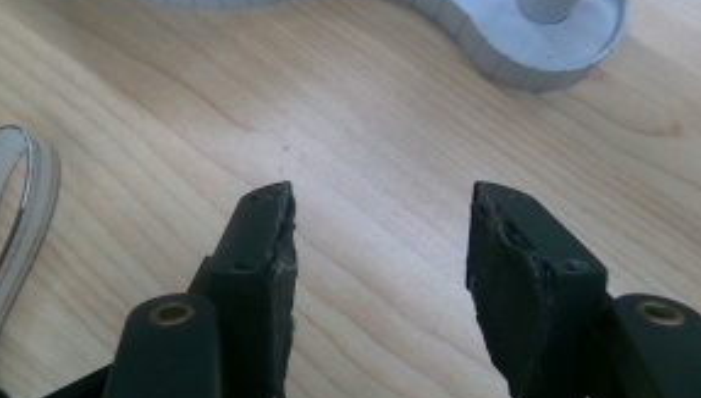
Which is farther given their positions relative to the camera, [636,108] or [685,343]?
[636,108]

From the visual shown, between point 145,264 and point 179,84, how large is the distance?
64 millimetres

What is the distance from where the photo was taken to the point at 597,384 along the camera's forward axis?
7.2 centimetres

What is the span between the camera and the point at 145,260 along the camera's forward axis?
0.562 feet

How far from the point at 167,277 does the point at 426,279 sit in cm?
8.4

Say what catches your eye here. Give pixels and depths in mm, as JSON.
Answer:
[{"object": "stand", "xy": [506, 25], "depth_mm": 181}]

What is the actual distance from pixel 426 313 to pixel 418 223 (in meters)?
0.030

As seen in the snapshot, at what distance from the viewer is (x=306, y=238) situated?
175 millimetres

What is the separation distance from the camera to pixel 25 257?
169 millimetres

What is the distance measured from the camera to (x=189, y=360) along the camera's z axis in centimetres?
6.1

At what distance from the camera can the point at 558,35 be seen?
0.181 metres

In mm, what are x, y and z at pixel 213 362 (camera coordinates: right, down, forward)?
(-16, 19, 60)

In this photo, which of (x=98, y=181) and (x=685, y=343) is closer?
(x=685, y=343)

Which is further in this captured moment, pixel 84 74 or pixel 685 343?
pixel 84 74

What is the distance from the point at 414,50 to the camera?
7.56 inches

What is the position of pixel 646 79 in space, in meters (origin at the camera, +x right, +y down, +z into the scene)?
(0.107, -0.044, 0.194)

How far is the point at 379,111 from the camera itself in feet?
0.611
